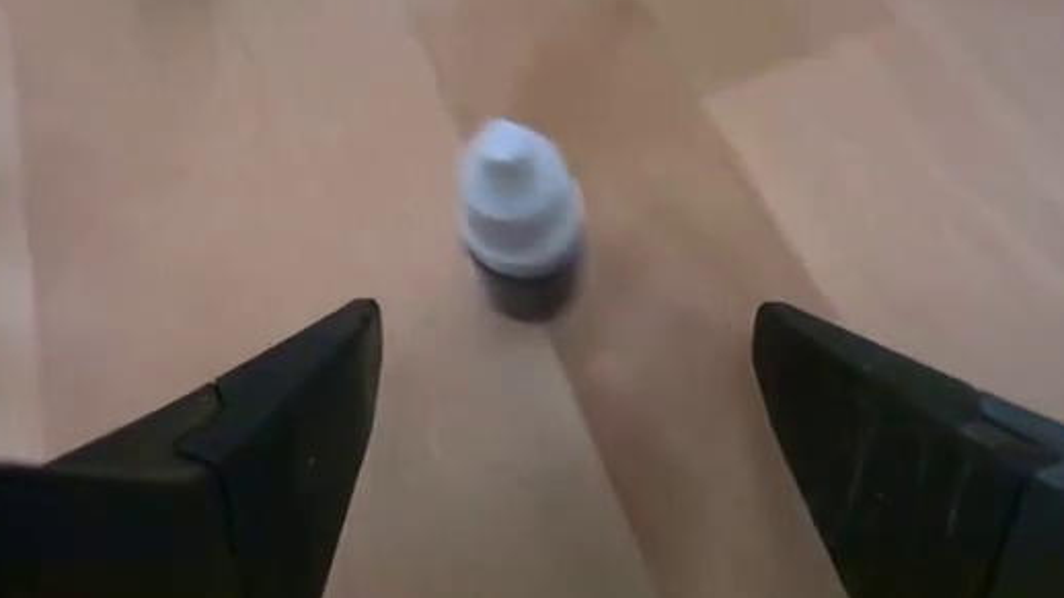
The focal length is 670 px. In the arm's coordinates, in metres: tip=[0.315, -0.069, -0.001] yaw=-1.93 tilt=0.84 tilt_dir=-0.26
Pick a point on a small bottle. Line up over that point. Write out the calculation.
Small bottle: pixel (522, 198)
Where the gripper would land: (564, 360)
Gap right in the picture ≈ -0.004 m
Gap up in the picture ≈ 0.008 m
Picture right, in the arm's axes = (cos(yaw), sin(yaw)) = (cos(-1.93), sin(-1.93)) = (-0.352, -0.936)
Picture up, in the arm's axes = (-sin(yaw), cos(yaw)) = (0.936, -0.352)
Move = gap right · picture right + gap up · picture up = -0.004 · (-0.352, -0.936) + 0.008 · (0.936, -0.352) = (0.009, 0.001) m
Target = tip + move = (0.315, -0.069) + (0.009, 0.001) = (0.324, -0.068) m
Distance to move = √(0.009² + 0.001²) = 0.009 m
Lined up before the move (within 0.02 m)? 0.009 < 0.02, so yes
